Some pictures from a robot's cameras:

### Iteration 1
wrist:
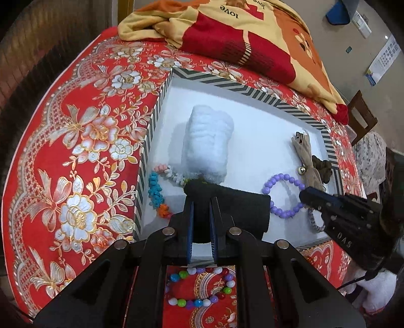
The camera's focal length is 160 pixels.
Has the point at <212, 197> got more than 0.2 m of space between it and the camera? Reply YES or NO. NO

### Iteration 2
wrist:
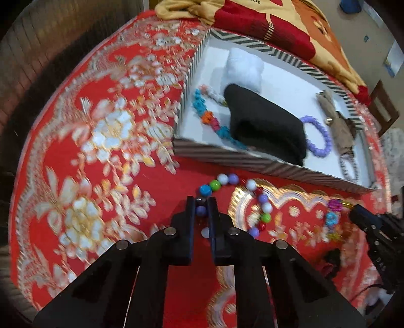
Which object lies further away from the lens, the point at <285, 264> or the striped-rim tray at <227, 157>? The farther one is the striped-rim tray at <227, 157>.
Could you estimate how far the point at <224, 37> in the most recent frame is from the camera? 0.197 m, roughly.
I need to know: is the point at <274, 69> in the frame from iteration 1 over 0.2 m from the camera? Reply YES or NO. YES
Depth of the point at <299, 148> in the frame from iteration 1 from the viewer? Approximately 0.219 m.
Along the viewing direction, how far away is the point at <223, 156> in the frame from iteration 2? 0.120 m from the camera.
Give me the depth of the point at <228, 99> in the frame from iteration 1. Depth: 0.228 m.
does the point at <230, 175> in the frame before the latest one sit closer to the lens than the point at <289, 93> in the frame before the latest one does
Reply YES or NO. YES
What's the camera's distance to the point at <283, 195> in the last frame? Looks like 0.143 m.
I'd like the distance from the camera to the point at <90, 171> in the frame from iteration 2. Around 0.128 m.
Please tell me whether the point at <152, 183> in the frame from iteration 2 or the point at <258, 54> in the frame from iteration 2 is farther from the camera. The point at <258, 54> in the frame from iteration 2.
